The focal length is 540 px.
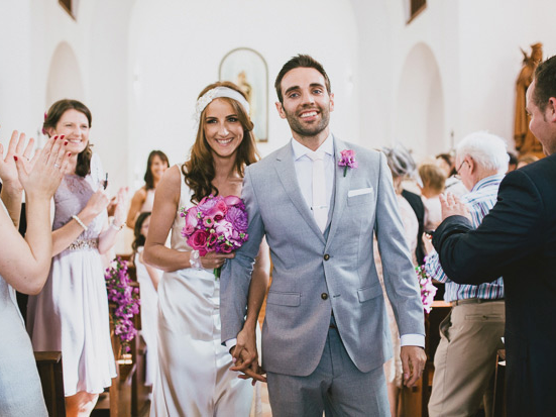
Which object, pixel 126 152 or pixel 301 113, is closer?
pixel 301 113

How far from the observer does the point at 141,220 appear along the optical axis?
5.23m

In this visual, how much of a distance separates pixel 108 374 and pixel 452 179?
344cm

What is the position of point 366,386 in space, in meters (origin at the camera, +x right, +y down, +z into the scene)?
(0.33, 0.65, 2.00)

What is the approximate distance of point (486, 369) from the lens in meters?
3.11

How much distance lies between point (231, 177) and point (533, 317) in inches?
64.6

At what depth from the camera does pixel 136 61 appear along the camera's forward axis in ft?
41.3

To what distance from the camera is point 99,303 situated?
330cm

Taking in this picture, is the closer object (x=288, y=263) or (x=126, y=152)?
(x=288, y=263)

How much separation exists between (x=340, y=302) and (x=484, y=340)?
4.69 ft

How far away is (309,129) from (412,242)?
2.27 metres

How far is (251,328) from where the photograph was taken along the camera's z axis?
213 cm

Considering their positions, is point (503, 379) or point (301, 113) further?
point (503, 379)

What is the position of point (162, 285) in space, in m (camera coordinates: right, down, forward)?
(-0.60, 0.40, 2.82)

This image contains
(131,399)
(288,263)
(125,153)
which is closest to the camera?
(288,263)

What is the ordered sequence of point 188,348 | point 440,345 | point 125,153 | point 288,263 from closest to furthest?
point 288,263
point 188,348
point 440,345
point 125,153

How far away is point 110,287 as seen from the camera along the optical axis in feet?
12.4

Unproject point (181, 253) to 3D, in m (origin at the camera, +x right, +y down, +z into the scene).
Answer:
(-0.47, 0.22, 2.65)

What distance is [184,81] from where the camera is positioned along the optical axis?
1301 centimetres

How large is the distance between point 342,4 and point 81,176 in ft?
36.7

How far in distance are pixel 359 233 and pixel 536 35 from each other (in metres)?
7.84

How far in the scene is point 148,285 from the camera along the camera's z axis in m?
4.67

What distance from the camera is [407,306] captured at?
2027 mm
